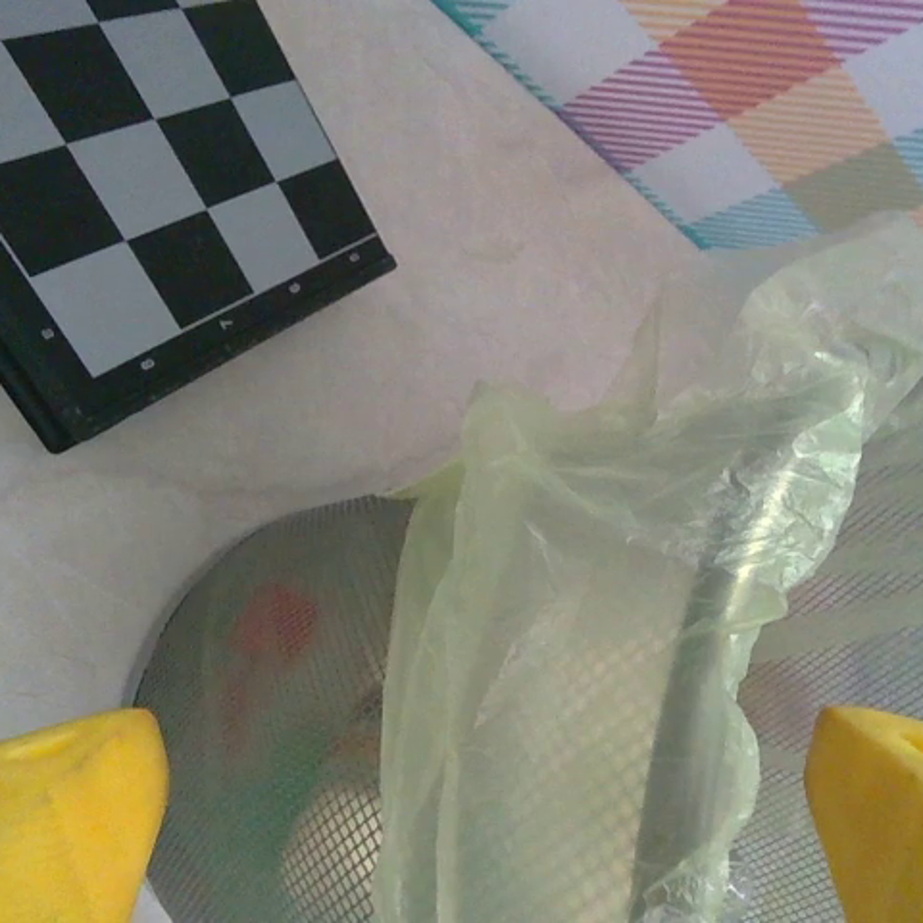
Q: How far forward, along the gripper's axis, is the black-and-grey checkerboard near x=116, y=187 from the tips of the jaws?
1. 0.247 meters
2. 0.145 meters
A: 1
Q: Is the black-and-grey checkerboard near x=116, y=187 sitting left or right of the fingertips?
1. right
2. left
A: 2
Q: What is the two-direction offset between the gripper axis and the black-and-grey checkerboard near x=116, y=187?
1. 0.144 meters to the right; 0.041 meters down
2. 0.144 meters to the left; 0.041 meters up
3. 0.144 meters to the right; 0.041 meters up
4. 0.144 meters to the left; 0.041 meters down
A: 2
